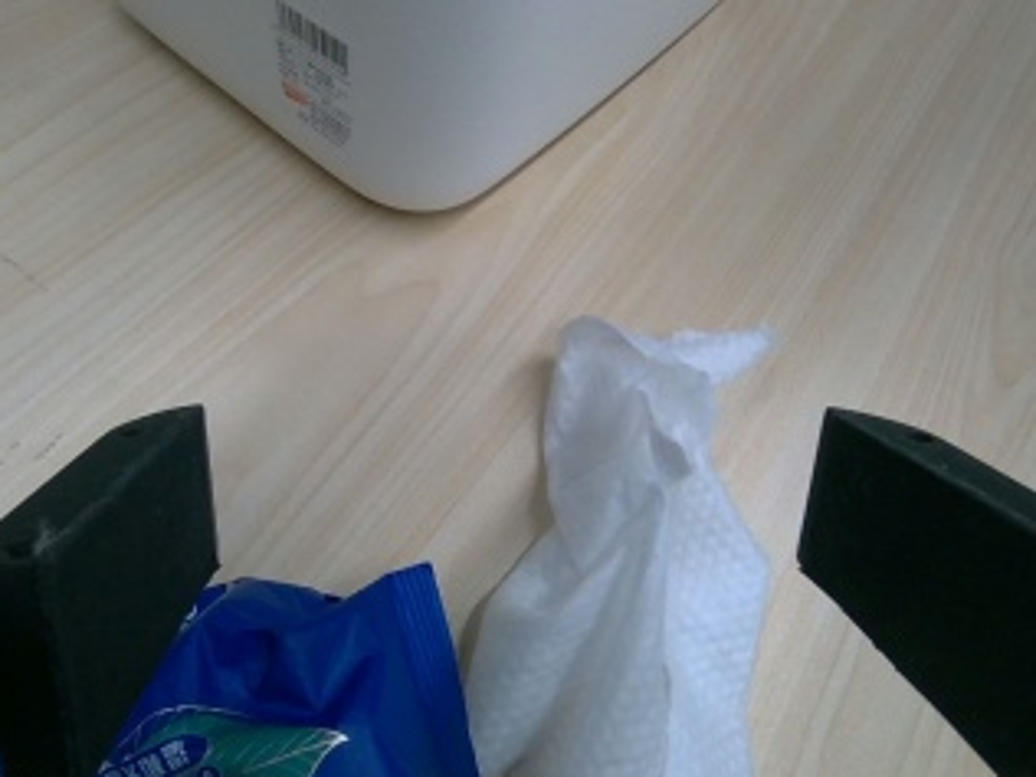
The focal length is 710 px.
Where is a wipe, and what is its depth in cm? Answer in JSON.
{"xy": [611, 663], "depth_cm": 15.9}
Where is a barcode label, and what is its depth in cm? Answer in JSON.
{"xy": [336, 54], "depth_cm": 17.9}
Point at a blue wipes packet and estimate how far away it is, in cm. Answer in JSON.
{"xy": [303, 696], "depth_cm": 11.4}
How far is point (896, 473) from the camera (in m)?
0.075
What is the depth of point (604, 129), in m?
0.264
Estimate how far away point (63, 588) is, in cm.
6.4
